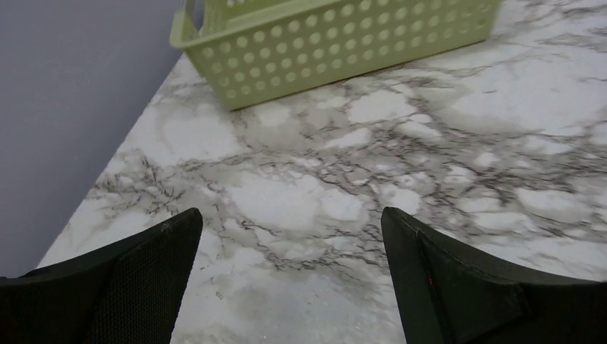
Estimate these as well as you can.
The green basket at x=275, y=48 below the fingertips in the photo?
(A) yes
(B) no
B
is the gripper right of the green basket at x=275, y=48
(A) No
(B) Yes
B
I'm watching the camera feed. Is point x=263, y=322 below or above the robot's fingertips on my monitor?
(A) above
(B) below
B
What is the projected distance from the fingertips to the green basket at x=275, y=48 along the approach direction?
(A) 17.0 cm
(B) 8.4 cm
A
